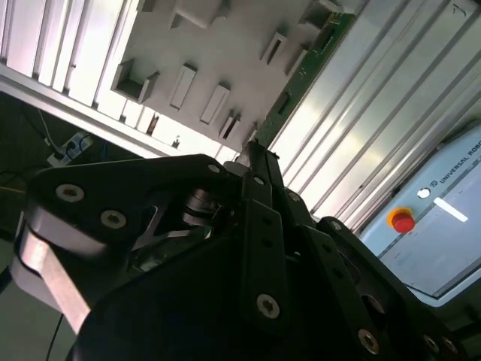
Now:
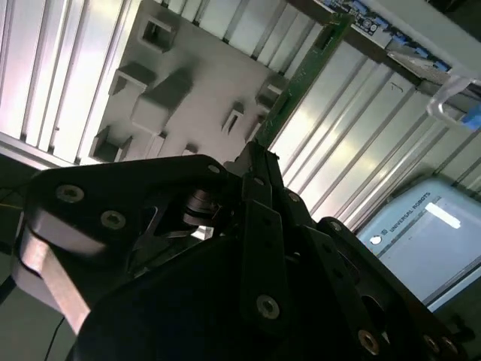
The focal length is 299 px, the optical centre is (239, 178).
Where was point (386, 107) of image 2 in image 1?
[444, 37]
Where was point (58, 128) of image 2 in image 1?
[74, 66]
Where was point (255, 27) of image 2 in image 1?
out of view
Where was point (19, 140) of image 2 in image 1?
[31, 78]
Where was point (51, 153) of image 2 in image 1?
[66, 95]
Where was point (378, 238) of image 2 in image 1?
[426, 191]
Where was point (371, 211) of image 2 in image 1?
[416, 164]
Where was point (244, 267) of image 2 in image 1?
on the gripper
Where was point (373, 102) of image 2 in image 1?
[430, 30]
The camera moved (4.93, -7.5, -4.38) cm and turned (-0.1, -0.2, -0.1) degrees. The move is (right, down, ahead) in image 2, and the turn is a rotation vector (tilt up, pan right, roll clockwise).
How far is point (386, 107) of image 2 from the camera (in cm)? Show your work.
In image 1: (444, 37)
Lens distortion: small
Corrected for the turn = (444, 37) rotated by (0.1, 0.2, 0.1) degrees = (446, 36)
Disparity in y = 36 - 107 = -71 px
Pixels from centre = 36 - 178 = -142 px
Depth = (focal length · move down - pixels from centre · move ahead) / disparity = (299 · (-7.5) - (-142) · (-4.38)) / (-71) = (-2242.5 - 621.96) / (-71) = -2864.46 / (-71) = 40.3 cm
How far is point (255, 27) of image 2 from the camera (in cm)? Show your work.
In image 1: out of view, so can't triangulate
Depth ≈ 35.0 cm
